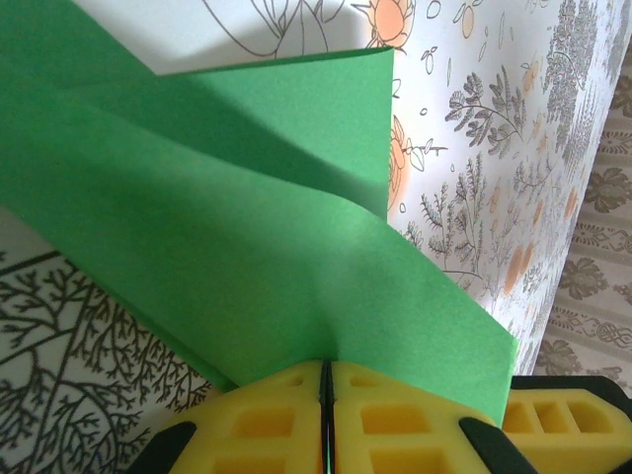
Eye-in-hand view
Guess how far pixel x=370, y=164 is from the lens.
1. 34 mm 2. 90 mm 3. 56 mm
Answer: 2
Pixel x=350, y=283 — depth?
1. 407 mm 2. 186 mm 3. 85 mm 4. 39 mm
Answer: 3
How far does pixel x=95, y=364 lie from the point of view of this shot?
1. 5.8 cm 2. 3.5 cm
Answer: 1
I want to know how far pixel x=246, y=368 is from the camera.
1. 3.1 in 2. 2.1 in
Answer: 1
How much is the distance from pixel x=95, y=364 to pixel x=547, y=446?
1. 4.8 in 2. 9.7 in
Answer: 1
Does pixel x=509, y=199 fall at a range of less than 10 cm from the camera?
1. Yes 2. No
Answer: 2
